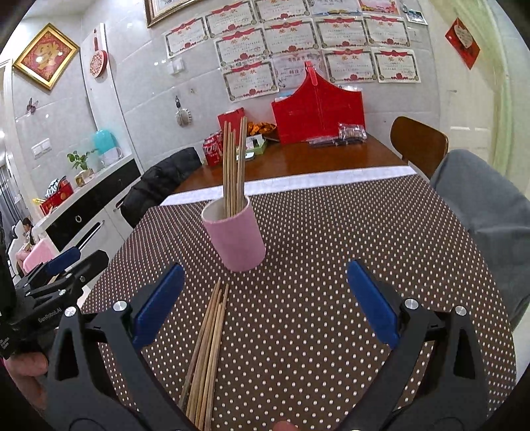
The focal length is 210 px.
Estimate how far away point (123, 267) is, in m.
0.392
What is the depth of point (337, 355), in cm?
17.9
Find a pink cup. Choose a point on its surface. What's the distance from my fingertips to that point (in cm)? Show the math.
Where the fingertips would meet: pixel (267, 261), depth ≈ 12.9 cm
Pink cup: pixel (236, 238), depth ≈ 29.8 cm
Forward = object depth - fingertip depth = 29.8 - 12.9 = 16.9 cm
Right of the fingertips ≈ -4.5 cm
Down from the fingertips ≈ 1.4 cm
Distance = √(forward² + right² + down²) = √(16.9² + (-4.5)² + 1.4²) = 17.5 cm
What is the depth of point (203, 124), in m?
1.108
